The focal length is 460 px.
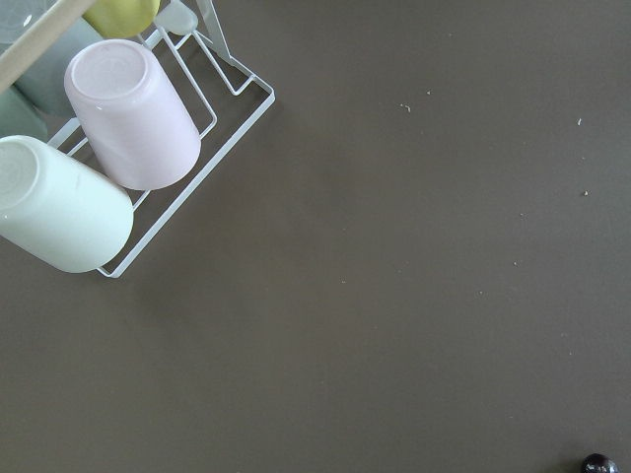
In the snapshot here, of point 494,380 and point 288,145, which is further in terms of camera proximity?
point 288,145

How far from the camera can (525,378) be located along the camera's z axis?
15.53 inches

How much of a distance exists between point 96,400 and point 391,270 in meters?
0.278

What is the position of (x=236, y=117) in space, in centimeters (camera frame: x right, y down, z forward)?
(-7.6, -11.5, 43.5)

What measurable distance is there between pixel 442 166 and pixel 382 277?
120 mm

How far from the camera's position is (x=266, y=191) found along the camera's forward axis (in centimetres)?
42.3

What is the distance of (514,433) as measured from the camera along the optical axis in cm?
38.6

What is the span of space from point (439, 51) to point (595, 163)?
0.597 ft

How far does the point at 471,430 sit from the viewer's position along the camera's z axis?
1.268 feet

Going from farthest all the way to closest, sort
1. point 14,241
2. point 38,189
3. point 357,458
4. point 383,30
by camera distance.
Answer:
point 383,30 > point 357,458 > point 14,241 > point 38,189

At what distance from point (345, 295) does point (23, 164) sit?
25.9 centimetres

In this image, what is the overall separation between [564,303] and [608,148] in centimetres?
15.6

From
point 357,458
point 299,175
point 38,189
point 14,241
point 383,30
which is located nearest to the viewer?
point 38,189

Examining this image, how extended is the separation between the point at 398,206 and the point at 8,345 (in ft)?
1.200

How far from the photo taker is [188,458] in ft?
1.250

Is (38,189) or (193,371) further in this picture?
(193,371)

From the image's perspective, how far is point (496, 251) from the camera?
41.4cm

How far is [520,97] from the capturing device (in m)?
0.442

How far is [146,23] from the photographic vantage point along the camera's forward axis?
36.9cm

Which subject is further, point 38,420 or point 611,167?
point 611,167

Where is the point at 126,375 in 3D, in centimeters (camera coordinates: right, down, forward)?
(-16.2, 11.7, 39.3)

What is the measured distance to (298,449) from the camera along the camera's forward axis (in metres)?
0.383

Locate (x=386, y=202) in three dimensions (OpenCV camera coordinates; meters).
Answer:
(0.065, -0.034, 0.422)
